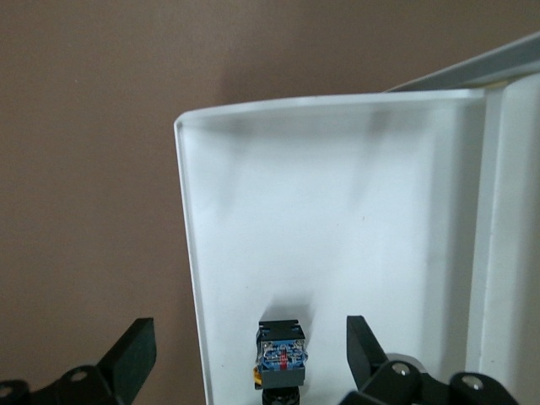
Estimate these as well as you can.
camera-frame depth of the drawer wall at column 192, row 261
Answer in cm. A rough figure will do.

roughly 24 centimetres

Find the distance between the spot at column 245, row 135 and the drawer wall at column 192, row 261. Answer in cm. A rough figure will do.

roughly 10 centimetres

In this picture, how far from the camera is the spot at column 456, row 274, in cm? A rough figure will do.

roughly 27 centimetres

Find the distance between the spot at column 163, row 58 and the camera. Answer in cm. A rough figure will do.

roughly 29 centimetres

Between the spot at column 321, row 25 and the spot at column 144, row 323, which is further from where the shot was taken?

the spot at column 321, row 25

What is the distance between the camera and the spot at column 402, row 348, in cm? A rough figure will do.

roughly 27 centimetres

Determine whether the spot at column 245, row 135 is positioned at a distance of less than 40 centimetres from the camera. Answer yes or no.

yes

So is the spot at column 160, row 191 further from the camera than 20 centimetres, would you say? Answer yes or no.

yes

